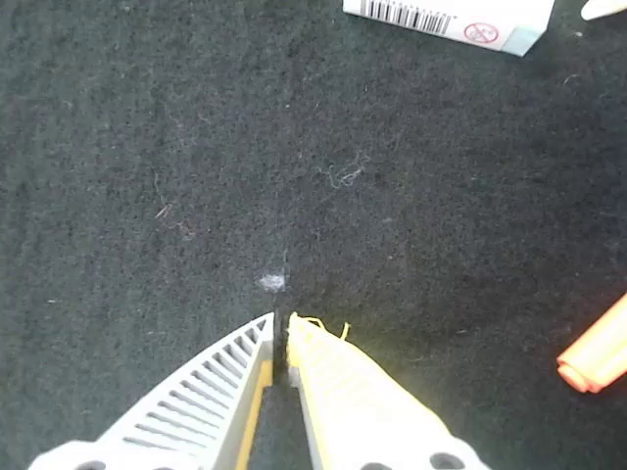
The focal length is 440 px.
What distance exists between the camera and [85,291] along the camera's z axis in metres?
0.154

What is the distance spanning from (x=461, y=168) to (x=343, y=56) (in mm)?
56

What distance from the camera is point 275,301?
0.148 metres

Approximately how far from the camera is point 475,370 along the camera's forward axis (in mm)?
139

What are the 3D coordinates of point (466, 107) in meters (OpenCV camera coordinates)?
(0.054, -0.041, 0.147)

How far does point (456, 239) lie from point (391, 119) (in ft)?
0.148

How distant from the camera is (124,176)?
15.6 cm

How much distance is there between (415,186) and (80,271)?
0.118m

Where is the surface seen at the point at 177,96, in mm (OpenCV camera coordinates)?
(-44, -47, 157)

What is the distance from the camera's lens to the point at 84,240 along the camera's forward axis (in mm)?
156

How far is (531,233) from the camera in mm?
142

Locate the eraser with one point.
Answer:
(445, 15)

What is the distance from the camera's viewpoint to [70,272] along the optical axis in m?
0.155

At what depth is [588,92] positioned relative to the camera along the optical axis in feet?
0.470

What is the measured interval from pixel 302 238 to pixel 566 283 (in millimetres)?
85
